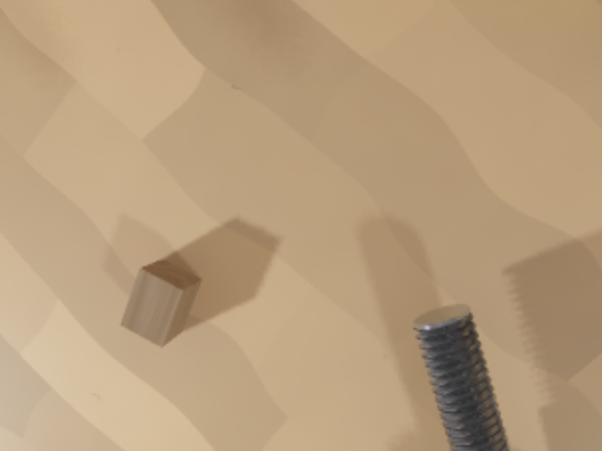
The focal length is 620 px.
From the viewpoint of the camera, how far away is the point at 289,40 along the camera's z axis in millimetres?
213

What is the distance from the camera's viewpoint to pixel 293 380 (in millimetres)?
226

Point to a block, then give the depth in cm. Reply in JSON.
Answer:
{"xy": [159, 302], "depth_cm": 21.1}

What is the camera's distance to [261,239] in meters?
0.222

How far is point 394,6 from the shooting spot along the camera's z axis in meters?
0.205

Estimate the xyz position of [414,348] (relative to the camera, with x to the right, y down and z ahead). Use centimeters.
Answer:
(4.0, 4.4, 21.7)

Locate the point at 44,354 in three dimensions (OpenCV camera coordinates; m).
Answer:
(-0.110, 0.053, 0.246)

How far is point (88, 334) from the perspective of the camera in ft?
0.788

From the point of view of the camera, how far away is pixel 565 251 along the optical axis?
20.3 cm

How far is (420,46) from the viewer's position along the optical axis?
0.205 metres

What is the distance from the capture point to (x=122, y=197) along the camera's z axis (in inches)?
9.09
